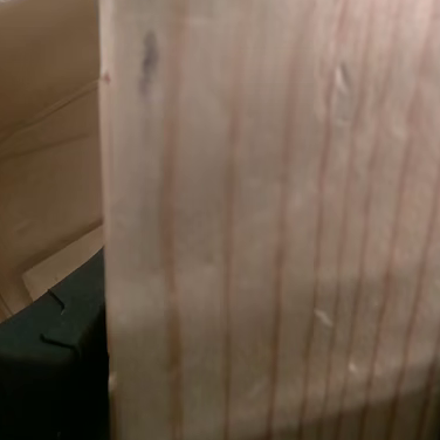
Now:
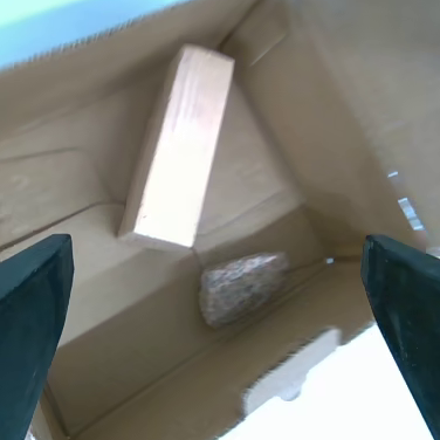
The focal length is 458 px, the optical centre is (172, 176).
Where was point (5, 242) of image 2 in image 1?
[31, 258]
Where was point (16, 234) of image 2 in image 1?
[45, 246]
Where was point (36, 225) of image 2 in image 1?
[69, 232]
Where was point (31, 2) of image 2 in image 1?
out of view
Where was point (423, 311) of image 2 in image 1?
on the gripper
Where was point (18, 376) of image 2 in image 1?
on the gripper
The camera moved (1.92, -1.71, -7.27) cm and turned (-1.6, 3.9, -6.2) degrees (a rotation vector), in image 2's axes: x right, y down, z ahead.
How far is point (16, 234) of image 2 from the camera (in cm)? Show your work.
Match in image 1: (45, 246)
Lens distortion: small
Without the rotation = (45, 246) rotated by (1.6, -3.9, 6.2) degrees = (5, 218)
Parallax in y = 218 - 234 = -16 px
Pixels from centre = 218 - 176 = 42 px
Depth = (focal length * move down - pixels from centre * move ahead) / parallax = (458 * (-1.71) - 42 * (-7.27)) / (-16) = (-783.18 - (-305.34)) / (-16) = -477.84 / (-16) = 29.9 cm
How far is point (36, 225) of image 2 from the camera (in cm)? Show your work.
Match in image 1: (69, 232)
Lens distortion: small
Without the rotation = (69, 232) rotated by (1.6, -3.9, 6.2) degrees = (31, 207)
Parallax in y = 207 - 225 = -18 px
Pixels from centre = 207 - 176 = 31 px
Depth = (focal length * move down - pixels from centre * move ahead) / parallax = (458 * (-1.71) - 31 * (-7.27)) / (-18) = (-783.18 - (-225.37)) / (-18) = -557.81 / (-18) = 31.0 cm
